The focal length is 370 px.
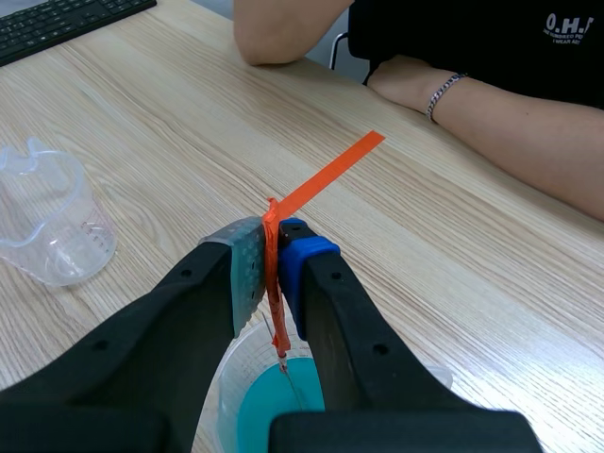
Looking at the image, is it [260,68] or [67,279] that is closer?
[67,279]

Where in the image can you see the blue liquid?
(281,409)

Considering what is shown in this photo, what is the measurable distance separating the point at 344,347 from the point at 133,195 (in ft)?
1.24

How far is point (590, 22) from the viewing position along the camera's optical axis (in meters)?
0.34

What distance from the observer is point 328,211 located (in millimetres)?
369

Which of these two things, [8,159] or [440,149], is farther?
[440,149]

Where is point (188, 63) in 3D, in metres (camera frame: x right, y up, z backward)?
(-0.174, 0.234, -0.533)

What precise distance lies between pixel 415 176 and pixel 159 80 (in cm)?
37.2

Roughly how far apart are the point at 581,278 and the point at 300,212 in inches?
10.17

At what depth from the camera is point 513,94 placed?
37.6 cm

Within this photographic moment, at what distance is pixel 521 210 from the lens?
1.185ft

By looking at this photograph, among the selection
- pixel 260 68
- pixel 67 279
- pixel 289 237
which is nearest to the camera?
pixel 289 237

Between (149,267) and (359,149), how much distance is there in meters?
0.25

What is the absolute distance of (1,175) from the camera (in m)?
0.30

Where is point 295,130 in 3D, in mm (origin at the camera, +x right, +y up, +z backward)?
(-14, 111, -439)

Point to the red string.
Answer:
[275, 297]

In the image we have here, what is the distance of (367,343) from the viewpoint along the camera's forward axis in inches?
2.64

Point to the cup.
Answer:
(42, 220)

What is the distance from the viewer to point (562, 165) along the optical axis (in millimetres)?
337

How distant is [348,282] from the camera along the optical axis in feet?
0.28
